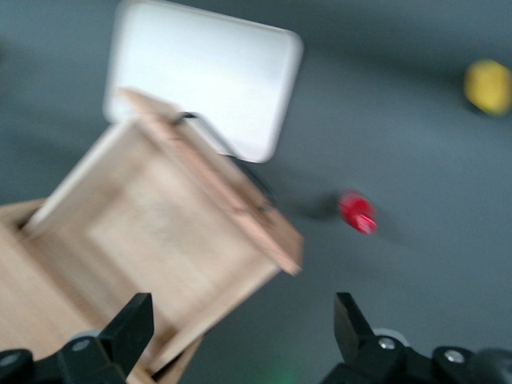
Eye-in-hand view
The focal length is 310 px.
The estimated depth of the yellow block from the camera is 49.7 centimeters.
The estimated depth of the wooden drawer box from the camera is 42.1 centimeters.
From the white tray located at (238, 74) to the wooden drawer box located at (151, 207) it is 35.1 centimeters.
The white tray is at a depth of 62.9 centimeters.
